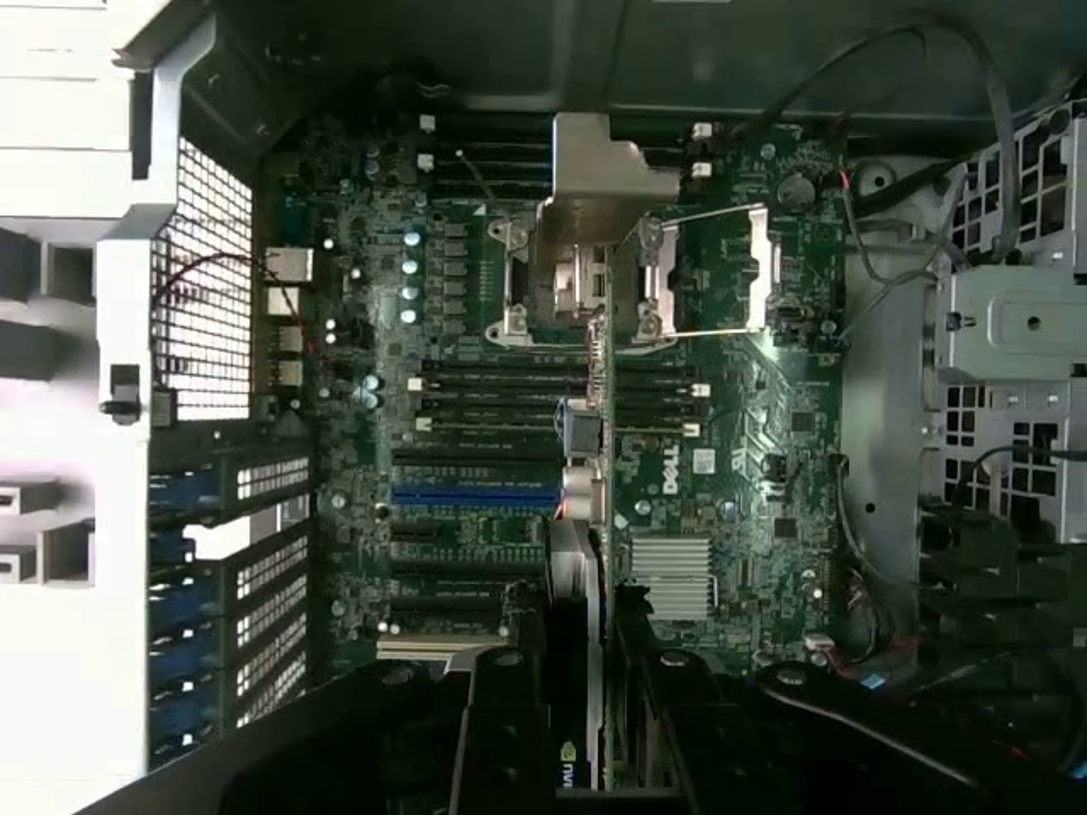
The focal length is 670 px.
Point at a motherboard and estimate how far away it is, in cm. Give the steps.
Position in the image: (496, 382)
Opposite edges: (281, 393), (838, 395)
Size in pixels = √((838 - 281)² + (395 - 393)²) = 557 px
Actual size ≈ 29.8 cm
Depth = focal length × actual size / size in pixels = 670 × 29.8 / 557 = 35.8 cm
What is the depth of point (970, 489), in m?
0.348
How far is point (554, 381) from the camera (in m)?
0.359
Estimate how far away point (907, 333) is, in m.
0.376
